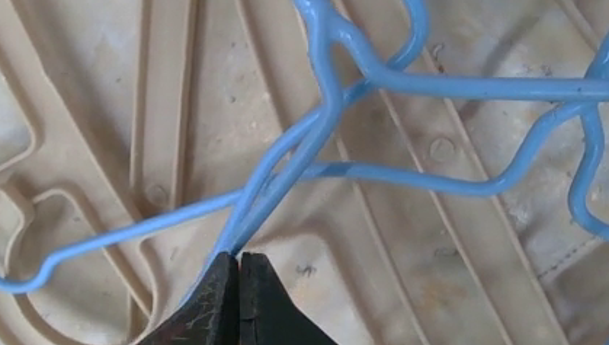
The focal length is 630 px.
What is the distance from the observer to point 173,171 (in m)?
0.190

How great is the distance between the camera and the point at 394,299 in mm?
195

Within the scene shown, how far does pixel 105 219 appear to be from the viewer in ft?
0.634

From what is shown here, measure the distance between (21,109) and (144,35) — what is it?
0.142ft

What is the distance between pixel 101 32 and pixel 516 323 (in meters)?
0.151

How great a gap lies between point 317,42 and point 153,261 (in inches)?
3.16

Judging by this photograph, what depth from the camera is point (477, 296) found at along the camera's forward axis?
19.0 cm

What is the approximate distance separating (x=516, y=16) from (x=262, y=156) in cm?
7.9

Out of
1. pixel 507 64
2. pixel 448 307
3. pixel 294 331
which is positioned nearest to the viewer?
pixel 294 331

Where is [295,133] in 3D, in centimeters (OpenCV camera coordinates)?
(-0.3, -1.1, 17.4)

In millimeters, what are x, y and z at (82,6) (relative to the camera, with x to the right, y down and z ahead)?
(-67, -50, 183)

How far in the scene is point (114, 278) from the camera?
0.211 meters

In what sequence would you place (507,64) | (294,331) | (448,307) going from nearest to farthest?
(294,331) → (507,64) → (448,307)

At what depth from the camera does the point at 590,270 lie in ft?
0.594

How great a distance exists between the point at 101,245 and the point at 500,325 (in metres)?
0.120

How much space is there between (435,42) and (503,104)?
24mm

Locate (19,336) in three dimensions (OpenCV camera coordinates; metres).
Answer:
(-0.094, 0.054, 0.201)

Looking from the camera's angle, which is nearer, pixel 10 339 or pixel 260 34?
pixel 260 34

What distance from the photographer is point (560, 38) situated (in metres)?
0.164

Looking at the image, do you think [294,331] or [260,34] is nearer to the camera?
[294,331]

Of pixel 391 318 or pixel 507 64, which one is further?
pixel 391 318

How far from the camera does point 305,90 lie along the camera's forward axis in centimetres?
17.9

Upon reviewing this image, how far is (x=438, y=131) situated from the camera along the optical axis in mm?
177
